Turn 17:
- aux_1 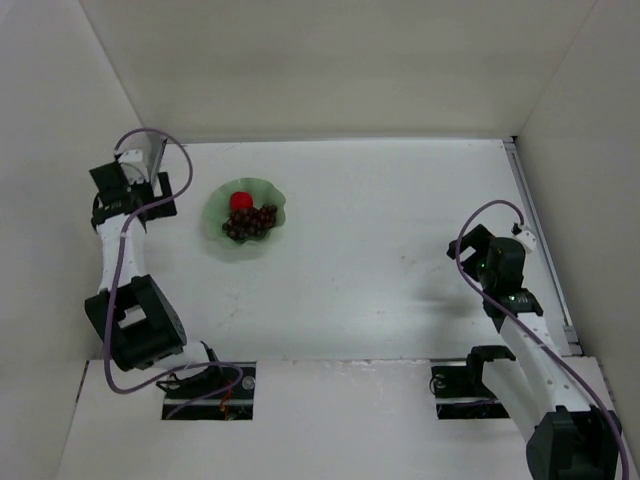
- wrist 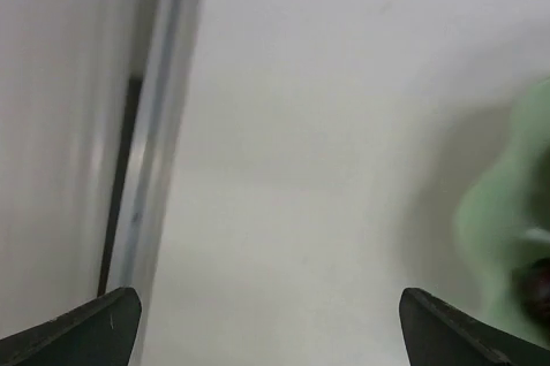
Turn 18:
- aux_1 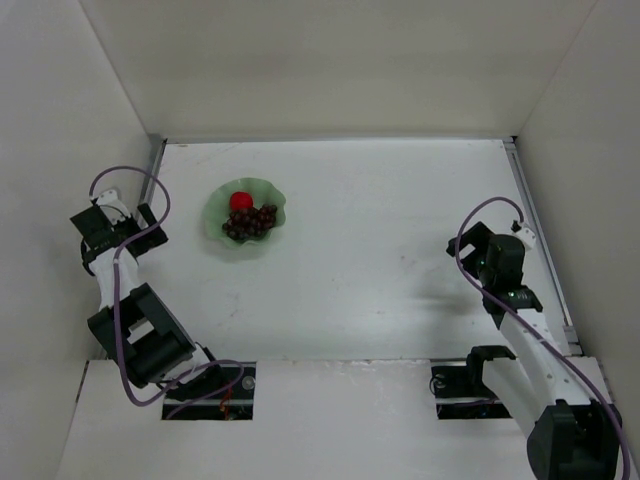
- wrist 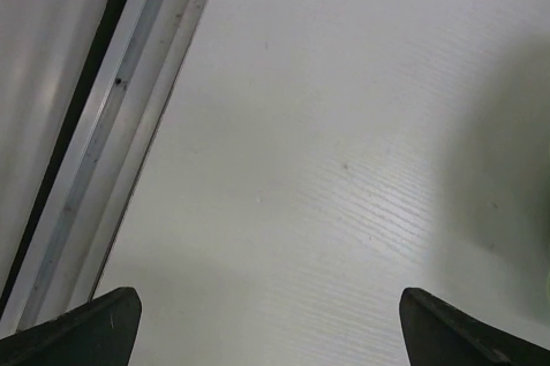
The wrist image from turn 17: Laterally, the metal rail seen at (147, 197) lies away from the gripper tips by 89 millimetres left.
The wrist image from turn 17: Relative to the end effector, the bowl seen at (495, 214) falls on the right.
